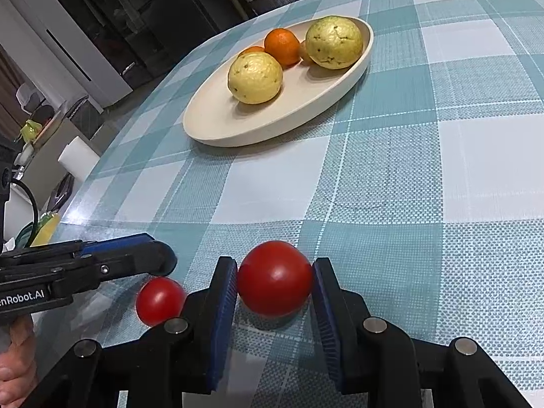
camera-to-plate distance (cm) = 33.6
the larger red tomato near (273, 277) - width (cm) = 3.0
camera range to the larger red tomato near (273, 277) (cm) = 11.9
